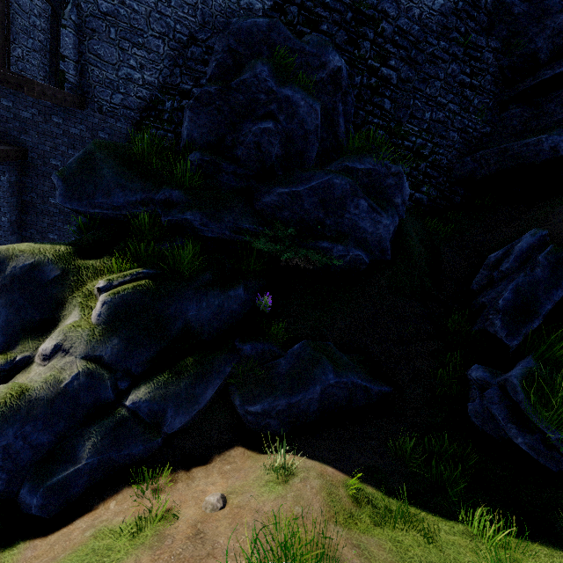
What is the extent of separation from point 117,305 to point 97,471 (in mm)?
2813

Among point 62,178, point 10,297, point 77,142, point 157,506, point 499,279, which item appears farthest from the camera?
point 77,142

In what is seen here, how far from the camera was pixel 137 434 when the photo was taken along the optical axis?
504 cm

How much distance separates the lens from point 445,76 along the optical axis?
458 inches

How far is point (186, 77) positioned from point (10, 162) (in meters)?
6.92

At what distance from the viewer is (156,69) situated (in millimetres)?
10203

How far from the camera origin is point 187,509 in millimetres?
4152

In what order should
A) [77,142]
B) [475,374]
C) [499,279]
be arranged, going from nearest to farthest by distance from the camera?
[475,374]
[499,279]
[77,142]

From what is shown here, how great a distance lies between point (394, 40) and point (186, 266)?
11905 mm

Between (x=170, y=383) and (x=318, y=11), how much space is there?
13.0 metres

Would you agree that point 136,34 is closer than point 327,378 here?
No

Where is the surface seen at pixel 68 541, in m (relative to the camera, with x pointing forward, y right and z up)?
(3.97, -3.01, -3.67)

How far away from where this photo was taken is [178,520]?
392 cm

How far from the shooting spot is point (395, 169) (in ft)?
29.9

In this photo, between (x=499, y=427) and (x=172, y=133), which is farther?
(x=172, y=133)

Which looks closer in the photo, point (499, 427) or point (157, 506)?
point (157, 506)

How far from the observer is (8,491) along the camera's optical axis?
14.2 ft

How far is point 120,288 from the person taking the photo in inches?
219

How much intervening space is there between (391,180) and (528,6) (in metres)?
9.63

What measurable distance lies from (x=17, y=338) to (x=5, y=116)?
9494mm

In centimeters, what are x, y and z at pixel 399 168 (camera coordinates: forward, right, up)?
(914, 384, 367)

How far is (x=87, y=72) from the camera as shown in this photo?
9898 mm

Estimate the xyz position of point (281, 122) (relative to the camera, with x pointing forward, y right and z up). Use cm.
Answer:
(809, 1, 457)
